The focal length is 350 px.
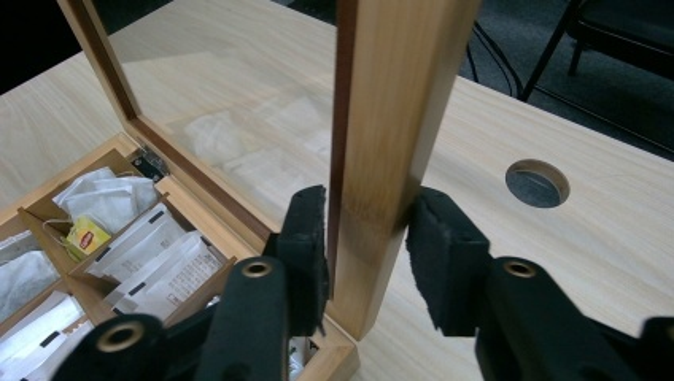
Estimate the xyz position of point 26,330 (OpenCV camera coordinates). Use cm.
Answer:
(-17.0, 7.7, 18.8)

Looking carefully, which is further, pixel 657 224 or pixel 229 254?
pixel 657 224

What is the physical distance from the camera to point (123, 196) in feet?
0.739

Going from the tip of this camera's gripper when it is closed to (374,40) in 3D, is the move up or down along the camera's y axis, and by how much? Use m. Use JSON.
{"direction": "up", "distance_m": 0.034}

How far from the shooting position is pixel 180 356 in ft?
0.202

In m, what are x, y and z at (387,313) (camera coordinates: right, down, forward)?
(0.036, 0.087, 0.241)

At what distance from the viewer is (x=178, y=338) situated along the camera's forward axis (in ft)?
0.201

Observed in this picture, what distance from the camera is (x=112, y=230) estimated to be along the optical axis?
22.5cm

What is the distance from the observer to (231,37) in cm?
44.8

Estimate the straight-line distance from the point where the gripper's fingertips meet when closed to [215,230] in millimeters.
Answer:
121

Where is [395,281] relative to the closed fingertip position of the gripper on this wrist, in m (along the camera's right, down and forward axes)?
(0.034, 0.061, 0.140)

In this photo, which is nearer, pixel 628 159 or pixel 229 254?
pixel 229 254

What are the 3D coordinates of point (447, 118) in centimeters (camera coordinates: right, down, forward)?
(10.9, -7.0, 33.9)

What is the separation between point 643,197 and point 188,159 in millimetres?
343

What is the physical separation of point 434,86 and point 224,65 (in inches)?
15.91

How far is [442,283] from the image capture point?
0.251ft

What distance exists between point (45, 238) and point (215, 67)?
27.2cm

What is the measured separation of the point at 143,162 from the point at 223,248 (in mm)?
100

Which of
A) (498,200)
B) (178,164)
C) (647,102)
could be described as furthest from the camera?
(647,102)

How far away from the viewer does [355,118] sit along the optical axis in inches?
2.96

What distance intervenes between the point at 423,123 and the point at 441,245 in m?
0.027

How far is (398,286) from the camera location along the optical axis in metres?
0.251

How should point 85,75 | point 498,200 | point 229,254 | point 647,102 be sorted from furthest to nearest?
1. point 647,102
2. point 85,75
3. point 498,200
4. point 229,254

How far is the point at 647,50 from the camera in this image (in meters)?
0.717

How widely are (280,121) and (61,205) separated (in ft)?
0.645

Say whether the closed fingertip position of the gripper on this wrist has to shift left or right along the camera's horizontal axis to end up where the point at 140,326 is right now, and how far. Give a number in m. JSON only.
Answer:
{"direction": "left", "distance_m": 0.042}

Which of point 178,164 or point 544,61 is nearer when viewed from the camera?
point 178,164
